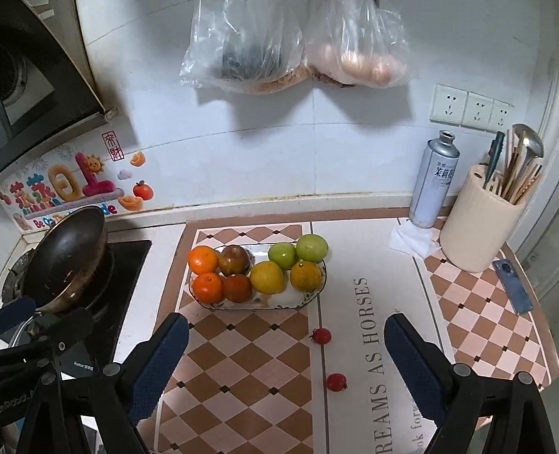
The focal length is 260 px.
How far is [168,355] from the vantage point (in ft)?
0.286

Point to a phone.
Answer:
[513,288]

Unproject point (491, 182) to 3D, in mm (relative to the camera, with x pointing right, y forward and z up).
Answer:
(425, 381, 99)

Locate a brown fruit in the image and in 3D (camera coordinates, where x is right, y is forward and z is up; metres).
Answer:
(234, 259), at (-0.088, 0.490, -0.063)

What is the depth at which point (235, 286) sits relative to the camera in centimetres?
45.0

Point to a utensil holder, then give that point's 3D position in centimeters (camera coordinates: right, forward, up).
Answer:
(482, 223), at (40.0, 38.9, 1.5)

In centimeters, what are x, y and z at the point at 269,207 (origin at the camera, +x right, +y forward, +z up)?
(-2.4, 64.6, 4.9)

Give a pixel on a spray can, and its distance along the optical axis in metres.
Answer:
(432,180), 0.489 metres

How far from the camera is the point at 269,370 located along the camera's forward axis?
383 mm

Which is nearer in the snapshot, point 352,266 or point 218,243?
point 352,266

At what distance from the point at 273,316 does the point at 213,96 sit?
0.445 meters

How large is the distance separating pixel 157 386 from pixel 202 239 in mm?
572

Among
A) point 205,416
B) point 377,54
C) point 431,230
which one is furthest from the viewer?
point 431,230

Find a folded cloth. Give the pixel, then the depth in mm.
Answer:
(411, 237), 546 mm

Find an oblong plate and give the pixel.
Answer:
(287, 302)

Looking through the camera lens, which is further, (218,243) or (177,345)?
(218,243)

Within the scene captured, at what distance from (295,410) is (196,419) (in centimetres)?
16.8

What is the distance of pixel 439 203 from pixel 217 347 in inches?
22.55

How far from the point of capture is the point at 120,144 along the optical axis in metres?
0.511

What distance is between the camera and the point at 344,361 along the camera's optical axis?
38.1 centimetres

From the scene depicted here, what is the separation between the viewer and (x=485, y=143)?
1.557ft

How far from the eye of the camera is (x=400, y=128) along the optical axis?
1.614ft

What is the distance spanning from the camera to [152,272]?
1.843 ft
